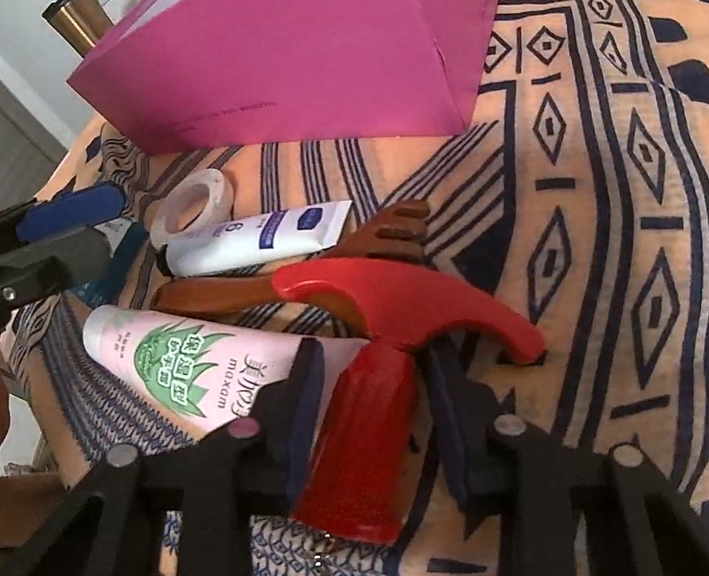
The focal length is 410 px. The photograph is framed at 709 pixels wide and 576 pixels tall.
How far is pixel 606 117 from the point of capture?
5.28 inches

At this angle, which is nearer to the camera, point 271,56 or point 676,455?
point 676,455

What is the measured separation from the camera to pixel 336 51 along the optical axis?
0.14 meters

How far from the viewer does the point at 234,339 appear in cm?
14.4

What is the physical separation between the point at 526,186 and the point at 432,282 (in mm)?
61

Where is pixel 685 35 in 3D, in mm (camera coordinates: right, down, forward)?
(182, -134, 131)

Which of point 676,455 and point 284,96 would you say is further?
point 284,96

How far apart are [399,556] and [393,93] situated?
172mm

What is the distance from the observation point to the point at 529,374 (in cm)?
11.2

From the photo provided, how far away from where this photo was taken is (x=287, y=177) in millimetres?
207

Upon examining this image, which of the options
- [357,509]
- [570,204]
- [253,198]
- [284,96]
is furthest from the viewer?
[253,198]

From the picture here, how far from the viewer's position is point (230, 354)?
5.51 inches

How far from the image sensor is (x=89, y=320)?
0.17 m

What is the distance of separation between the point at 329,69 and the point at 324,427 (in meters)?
0.14

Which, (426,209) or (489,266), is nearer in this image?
(489,266)

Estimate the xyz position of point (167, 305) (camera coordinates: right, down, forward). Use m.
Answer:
(-0.089, 0.010, 0.178)

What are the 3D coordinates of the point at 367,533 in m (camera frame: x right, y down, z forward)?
(0.003, 0.064, 0.091)

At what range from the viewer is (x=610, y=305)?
108 mm

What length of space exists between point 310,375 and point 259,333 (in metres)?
0.05

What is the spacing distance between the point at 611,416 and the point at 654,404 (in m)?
0.01

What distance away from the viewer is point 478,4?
6.51 inches

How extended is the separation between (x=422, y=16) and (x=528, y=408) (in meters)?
0.13

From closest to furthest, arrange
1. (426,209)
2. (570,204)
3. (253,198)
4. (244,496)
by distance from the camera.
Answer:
(244,496) < (570,204) < (426,209) < (253,198)
